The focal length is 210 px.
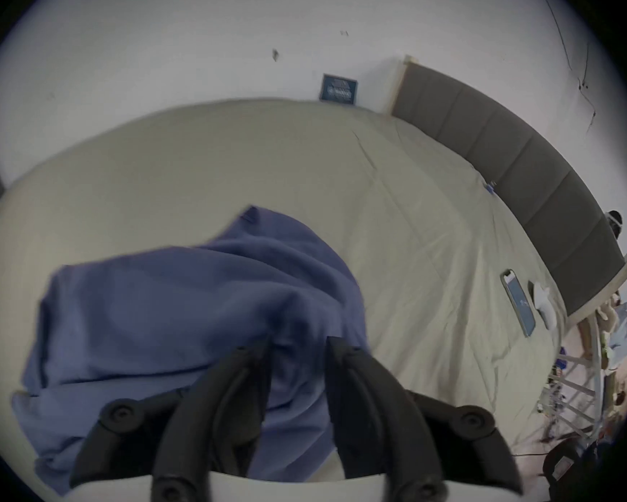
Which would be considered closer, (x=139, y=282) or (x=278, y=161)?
(x=139, y=282)

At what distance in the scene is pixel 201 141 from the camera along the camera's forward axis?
31.8cm

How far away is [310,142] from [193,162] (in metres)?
0.226

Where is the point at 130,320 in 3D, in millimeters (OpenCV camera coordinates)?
(-134, 51, 105)

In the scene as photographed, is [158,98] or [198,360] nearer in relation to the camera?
[198,360]

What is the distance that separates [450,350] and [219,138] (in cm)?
49.6

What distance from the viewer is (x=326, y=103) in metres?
0.620

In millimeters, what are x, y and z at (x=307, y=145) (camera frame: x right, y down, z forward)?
(-9, -206, 365)

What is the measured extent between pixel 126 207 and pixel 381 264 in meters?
0.343

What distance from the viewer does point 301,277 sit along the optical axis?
163 millimetres

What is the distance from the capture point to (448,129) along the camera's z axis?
0.578m

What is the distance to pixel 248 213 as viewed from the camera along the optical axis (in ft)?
0.714

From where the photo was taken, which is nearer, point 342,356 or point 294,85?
point 342,356

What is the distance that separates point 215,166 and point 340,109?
543 mm

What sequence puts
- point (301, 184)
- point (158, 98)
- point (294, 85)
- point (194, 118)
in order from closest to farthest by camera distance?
point (301, 184)
point (194, 118)
point (158, 98)
point (294, 85)

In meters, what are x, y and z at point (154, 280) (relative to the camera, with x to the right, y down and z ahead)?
(-0.126, 0.024, 0.129)

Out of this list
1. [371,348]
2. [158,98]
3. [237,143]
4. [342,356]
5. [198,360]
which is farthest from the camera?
[158,98]

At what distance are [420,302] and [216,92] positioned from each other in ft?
2.901

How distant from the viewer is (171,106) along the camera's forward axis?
512mm

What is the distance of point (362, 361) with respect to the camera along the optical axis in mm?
81

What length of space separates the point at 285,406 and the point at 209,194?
9.80 inches

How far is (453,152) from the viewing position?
0.552 meters

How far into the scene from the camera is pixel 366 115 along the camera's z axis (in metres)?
0.616
